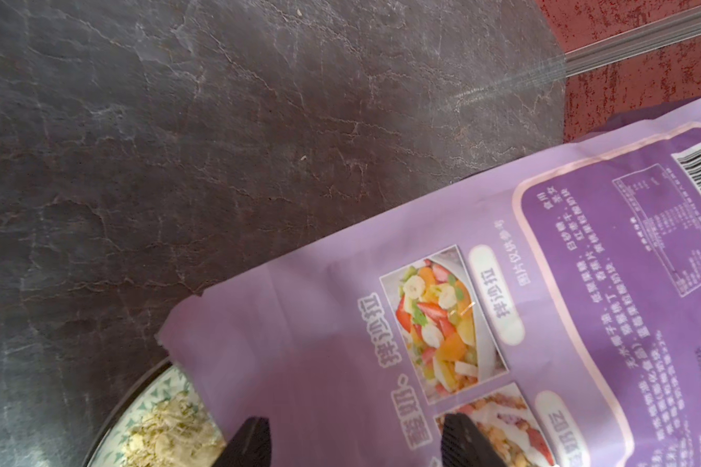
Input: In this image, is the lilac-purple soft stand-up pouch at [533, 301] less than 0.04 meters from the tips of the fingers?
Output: no
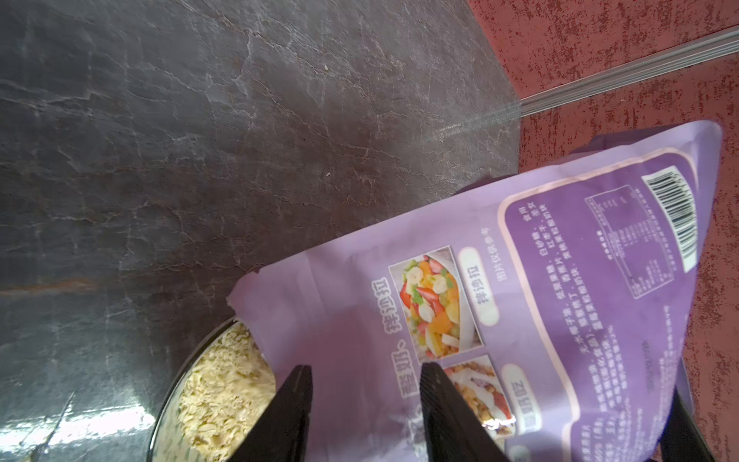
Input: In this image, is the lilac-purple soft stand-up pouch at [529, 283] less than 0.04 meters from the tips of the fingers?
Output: no
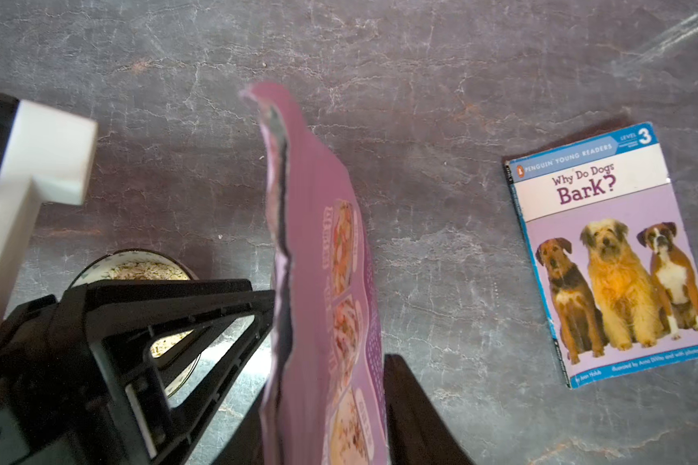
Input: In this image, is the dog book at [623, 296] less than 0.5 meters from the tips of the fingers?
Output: yes
